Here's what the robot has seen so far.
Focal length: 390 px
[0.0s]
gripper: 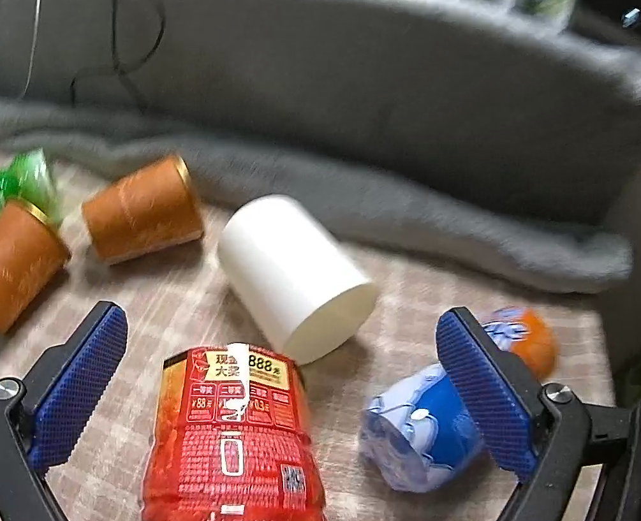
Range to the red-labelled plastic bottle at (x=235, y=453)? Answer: 14.0 cm
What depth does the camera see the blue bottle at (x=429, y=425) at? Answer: 17.7 cm
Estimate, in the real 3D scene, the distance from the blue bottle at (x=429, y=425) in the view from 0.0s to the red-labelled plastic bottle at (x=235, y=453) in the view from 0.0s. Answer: 9.3 cm
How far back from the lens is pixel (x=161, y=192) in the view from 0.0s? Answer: 26.6 cm
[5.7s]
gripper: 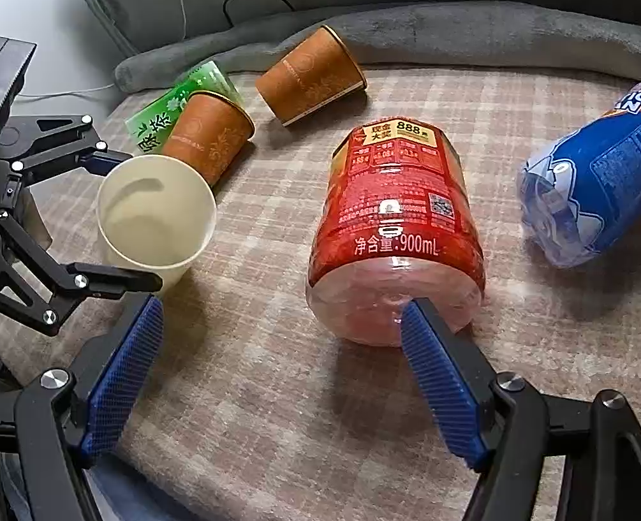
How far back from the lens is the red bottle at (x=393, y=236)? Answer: 15.1 cm
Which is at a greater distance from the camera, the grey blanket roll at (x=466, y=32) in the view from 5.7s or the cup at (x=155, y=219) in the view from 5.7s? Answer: The grey blanket roll
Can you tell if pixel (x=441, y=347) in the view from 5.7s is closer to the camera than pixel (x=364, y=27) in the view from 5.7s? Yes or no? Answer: Yes
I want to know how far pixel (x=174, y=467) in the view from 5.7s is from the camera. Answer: 21.4 cm
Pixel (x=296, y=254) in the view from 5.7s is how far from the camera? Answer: 27.6 cm
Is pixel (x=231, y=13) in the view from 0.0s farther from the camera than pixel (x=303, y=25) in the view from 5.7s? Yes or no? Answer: No
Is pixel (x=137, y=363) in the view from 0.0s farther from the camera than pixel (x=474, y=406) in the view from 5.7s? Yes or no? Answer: Yes
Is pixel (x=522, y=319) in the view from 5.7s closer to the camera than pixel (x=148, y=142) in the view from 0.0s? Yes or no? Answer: Yes
